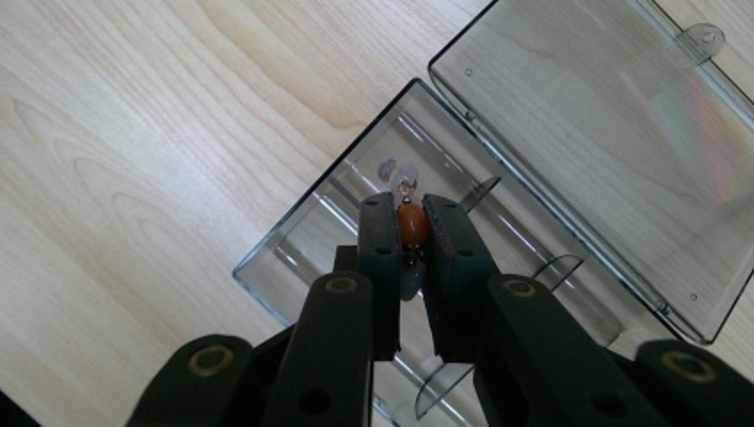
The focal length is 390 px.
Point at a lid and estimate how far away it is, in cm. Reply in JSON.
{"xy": [614, 118], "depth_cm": 20.8}
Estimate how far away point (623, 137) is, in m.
0.208
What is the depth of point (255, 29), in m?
0.209
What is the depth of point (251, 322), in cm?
22.4
